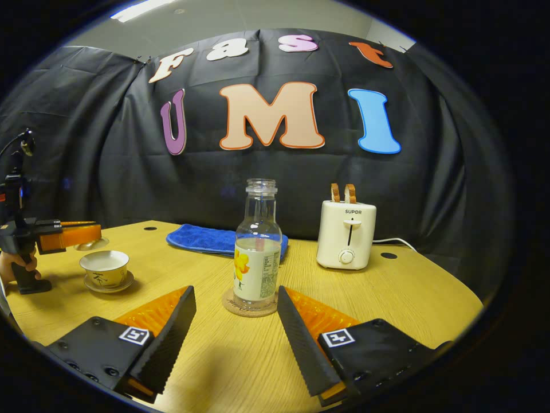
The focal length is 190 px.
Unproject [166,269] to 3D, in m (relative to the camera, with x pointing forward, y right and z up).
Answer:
(0.322, -0.230, -0.156)

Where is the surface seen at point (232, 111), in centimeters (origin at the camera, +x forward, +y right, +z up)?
(62.5, -15.2, 43.3)

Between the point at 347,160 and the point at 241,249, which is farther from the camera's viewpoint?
the point at 347,160

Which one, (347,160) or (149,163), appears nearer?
(347,160)

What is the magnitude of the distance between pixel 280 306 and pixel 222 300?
15.2 cm

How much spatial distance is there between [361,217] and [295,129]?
41.9 cm

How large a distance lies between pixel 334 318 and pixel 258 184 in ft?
0.601

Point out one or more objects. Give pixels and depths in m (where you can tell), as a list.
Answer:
- folded blue towel (196, 238): 0.509 m
- round cork coaster (234, 307): 0.219 m
- lid (90, 245)
- open teacup (105, 267)
- white toaster (346, 235): 0.377 m
- uncapped water bottle (258, 252)

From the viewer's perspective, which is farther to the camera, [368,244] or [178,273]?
[368,244]

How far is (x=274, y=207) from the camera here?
22.8 centimetres

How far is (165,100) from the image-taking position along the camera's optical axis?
2.191 feet

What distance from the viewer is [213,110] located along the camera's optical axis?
0.638 m

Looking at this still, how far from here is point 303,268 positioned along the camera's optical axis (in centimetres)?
41.0

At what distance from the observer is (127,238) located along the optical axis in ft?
1.601

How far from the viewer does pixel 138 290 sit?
8.47 inches

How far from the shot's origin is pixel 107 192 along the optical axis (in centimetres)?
68.6

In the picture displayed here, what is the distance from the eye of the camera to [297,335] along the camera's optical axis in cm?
8.5

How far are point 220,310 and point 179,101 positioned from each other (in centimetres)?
92.5
